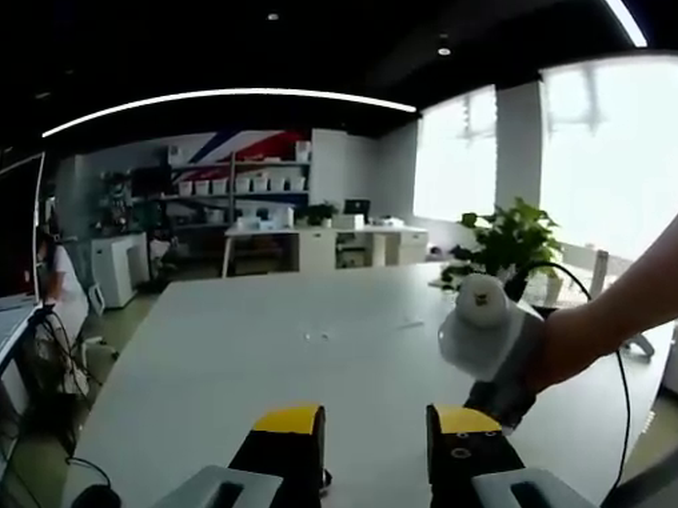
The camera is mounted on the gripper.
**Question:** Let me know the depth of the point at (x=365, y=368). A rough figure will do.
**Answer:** 50cm

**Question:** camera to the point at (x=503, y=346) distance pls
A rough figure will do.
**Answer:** 17cm

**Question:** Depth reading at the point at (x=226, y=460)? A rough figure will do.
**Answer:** 26cm

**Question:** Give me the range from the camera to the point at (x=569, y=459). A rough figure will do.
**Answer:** 20cm

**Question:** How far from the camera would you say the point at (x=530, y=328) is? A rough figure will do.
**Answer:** 17cm

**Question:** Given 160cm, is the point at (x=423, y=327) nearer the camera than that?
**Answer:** yes

